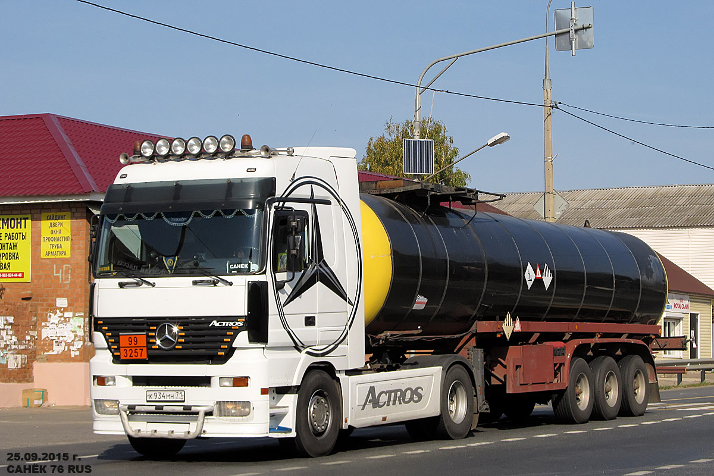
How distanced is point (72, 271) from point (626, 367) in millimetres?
11482

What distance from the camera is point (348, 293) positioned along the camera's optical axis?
12.3 metres

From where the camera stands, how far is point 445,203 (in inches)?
617

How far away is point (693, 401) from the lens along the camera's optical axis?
2275cm

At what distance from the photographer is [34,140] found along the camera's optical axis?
23.1 m

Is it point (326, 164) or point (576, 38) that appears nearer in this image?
point (326, 164)

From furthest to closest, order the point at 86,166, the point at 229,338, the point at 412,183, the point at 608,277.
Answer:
the point at 86,166, the point at 608,277, the point at 412,183, the point at 229,338

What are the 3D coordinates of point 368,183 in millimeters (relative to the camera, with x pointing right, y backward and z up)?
(166, -14742, 823)

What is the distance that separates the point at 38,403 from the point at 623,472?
13.8 metres

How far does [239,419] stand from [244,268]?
1.65 metres

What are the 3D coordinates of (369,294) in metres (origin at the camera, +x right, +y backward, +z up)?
(0.16, -12.76, -0.74)

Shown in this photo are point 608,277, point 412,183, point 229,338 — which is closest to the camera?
point 229,338

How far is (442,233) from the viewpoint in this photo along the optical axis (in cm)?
1447

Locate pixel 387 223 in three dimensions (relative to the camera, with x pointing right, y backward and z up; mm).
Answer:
(409, -13281, 199)

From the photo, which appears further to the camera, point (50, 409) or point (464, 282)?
point (50, 409)

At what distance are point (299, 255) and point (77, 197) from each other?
10459 millimetres

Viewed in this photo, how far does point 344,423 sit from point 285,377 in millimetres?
1401

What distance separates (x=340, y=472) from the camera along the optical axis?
10203mm

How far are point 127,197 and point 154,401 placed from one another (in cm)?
248

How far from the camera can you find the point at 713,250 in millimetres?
54125

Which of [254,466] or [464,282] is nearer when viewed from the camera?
[254,466]

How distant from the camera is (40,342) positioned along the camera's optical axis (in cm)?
2064

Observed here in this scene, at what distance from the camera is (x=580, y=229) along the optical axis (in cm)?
1883
